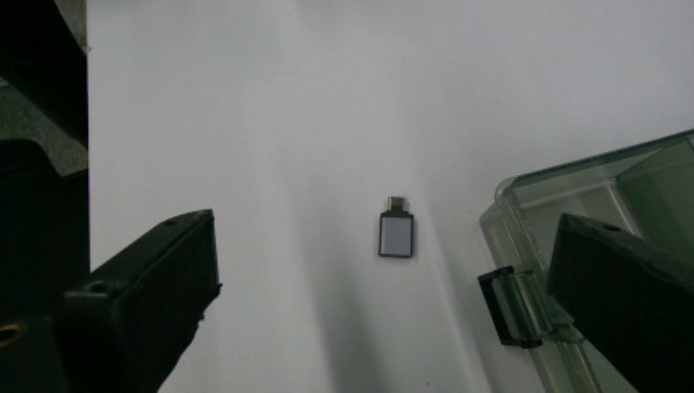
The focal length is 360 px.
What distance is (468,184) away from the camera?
0.163m

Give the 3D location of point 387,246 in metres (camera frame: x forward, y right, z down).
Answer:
(0.150, 0.017, 0.021)

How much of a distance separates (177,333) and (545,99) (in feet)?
0.607

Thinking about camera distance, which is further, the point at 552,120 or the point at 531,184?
the point at 552,120

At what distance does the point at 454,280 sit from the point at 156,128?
16.4 centimetres

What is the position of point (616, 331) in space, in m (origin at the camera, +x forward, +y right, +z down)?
(0.071, 0.054, 0.027)

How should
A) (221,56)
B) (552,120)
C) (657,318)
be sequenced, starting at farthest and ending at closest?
(221,56) → (552,120) → (657,318)

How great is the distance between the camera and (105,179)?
175mm

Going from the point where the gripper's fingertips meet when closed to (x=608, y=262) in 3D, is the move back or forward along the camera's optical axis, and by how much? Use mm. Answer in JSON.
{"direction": "back", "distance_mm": 41}

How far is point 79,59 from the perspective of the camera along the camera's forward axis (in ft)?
1.010

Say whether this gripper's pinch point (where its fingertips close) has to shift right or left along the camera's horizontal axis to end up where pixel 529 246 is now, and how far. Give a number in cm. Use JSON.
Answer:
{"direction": "right", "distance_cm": 5.0}

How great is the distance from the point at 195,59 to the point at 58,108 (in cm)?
23.7

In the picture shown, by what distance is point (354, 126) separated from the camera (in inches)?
6.95

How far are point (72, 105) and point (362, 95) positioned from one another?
12.20 inches

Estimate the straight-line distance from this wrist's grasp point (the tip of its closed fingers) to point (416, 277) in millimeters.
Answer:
52

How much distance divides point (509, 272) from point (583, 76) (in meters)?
0.123

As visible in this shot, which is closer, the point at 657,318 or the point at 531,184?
the point at 657,318

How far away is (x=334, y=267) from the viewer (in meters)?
0.154

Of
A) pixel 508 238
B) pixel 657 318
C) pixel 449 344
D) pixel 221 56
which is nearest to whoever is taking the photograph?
pixel 657 318

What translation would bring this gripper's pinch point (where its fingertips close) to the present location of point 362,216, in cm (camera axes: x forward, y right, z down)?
(4.9, -0.2, 0.3)

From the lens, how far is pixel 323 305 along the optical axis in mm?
150

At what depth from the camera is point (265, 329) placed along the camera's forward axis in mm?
148

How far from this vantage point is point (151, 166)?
17.6cm

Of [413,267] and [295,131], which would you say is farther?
[295,131]

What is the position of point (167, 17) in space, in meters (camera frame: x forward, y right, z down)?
(0.208, -0.105, -0.106)

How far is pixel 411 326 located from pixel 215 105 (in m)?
0.144

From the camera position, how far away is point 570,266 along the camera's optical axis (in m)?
0.080
